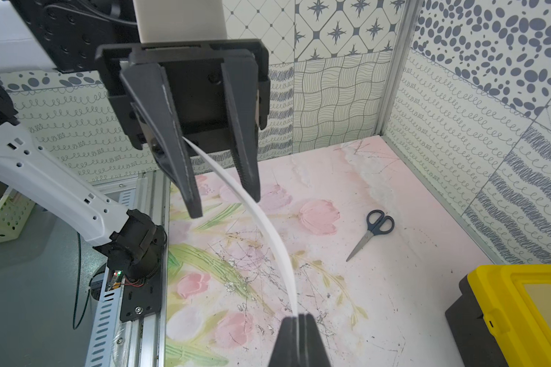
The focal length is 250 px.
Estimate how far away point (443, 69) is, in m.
0.628
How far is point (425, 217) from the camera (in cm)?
64.4
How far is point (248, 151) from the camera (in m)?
0.128
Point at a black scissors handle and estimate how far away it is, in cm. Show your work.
Location: (372, 225)
Edge pixels: (367, 223), (394, 220)
Size in the image = √((394 - 367)² + (223 - 220)²) = 27 px
Physical size ≈ 7.0 cm
Distance = focal length · physical size / size in the image = 250 · 7.0 / 27 = 64.8 cm
